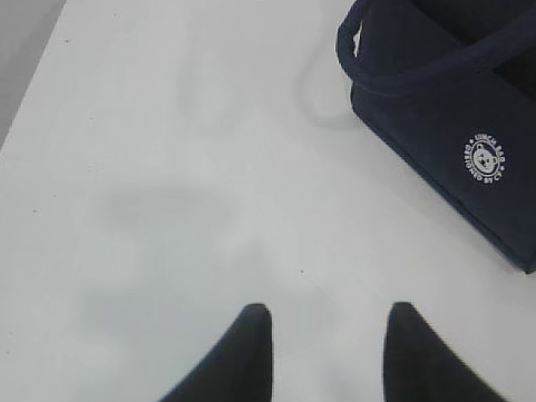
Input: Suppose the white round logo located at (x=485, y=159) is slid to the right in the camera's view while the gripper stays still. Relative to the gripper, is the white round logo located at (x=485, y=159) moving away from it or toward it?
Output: away from it
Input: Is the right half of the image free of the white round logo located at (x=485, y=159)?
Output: no
